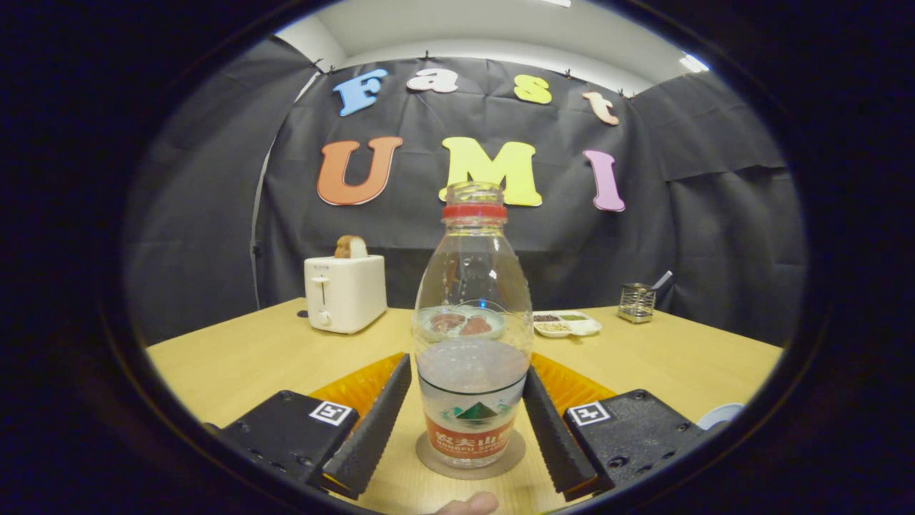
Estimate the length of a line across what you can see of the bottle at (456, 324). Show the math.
Physical size ≈ 5.8 cm
Opposite edges: (412, 324), (532, 324)
Apparent size = 532 − 412 = 120 px
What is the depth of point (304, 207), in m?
0.66
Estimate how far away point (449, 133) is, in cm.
71.9
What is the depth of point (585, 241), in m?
0.74
